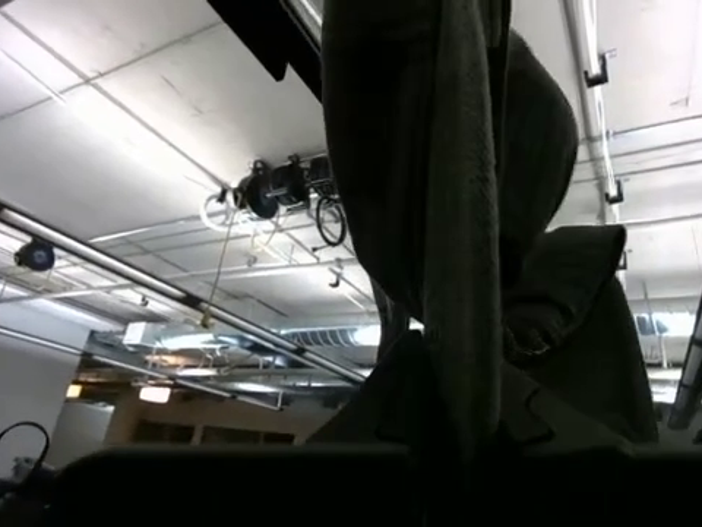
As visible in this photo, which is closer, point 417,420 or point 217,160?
point 417,420

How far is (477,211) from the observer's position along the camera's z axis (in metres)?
0.079

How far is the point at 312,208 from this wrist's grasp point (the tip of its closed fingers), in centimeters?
288.9

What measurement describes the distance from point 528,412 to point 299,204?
2.873m

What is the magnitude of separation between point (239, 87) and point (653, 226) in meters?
2.577

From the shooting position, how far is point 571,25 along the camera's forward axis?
69.28 inches

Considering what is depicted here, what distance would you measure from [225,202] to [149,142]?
0.604m

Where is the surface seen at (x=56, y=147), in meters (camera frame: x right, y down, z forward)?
(-1.840, -0.728, 3.058)

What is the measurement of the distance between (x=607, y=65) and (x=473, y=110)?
2257 mm

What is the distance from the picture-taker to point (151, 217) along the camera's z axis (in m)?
3.631

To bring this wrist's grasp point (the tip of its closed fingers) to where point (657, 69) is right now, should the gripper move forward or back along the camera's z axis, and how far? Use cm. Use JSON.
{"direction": "forward", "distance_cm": 177.3}

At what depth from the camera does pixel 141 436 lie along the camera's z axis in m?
5.320

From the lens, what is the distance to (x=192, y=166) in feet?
9.991

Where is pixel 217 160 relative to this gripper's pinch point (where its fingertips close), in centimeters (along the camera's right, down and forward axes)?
(-84.4, -65.9, 287.6)

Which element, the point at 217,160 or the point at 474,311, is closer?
the point at 474,311

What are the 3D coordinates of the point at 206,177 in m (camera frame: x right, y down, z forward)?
(-0.931, -0.556, 3.130)

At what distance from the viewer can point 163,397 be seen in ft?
18.047

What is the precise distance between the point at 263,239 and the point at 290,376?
7.704 ft

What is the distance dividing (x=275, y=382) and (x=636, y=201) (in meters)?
4.135

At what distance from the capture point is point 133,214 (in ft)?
11.878

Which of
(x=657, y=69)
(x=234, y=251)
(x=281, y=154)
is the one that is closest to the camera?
(x=657, y=69)

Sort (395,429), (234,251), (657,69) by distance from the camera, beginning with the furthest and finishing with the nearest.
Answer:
(234,251) → (657,69) → (395,429)

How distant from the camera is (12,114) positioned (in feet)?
9.333

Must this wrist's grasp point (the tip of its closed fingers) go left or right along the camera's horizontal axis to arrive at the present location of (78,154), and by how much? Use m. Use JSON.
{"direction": "left", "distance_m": 1.741}

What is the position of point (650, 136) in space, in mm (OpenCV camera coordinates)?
(1481, -627, 2220)

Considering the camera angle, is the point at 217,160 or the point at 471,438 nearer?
the point at 471,438

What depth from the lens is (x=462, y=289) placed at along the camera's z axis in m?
0.077
